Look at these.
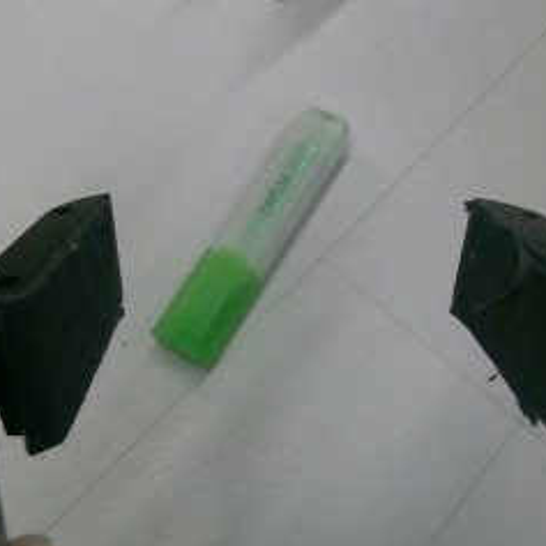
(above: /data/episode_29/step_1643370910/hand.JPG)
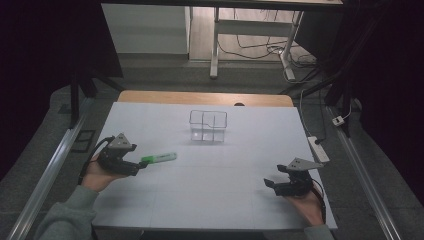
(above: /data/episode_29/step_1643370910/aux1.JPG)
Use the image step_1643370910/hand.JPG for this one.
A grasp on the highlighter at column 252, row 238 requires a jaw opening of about 2.3cm.
